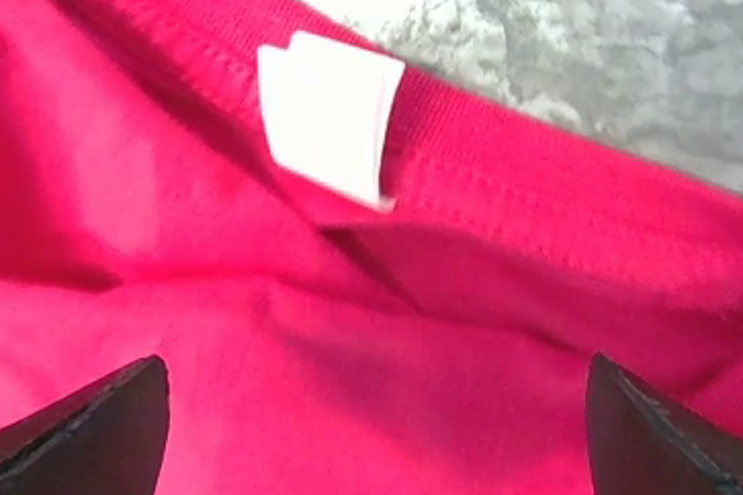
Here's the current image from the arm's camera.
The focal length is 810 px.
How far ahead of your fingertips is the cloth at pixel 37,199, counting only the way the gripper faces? Estimated 4.0 cm.
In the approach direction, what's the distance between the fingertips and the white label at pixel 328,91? 4.2 cm in the pointing direction.
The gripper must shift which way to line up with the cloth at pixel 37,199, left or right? Should be left.
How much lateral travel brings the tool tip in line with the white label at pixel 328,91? 0.9 cm to the left, approximately.
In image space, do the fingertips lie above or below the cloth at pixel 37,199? The fingertips appear below the cloth at pixel 37,199 in the photo.
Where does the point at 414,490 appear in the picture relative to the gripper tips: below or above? In the picture, the point at 414,490 is below the gripper tips.
